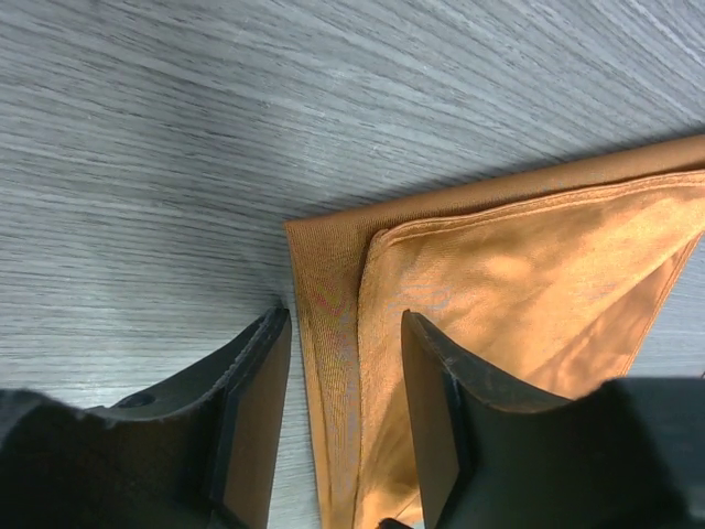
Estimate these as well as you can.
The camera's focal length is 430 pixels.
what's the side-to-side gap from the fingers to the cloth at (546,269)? 9.3 cm right
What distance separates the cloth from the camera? 19.9 cm
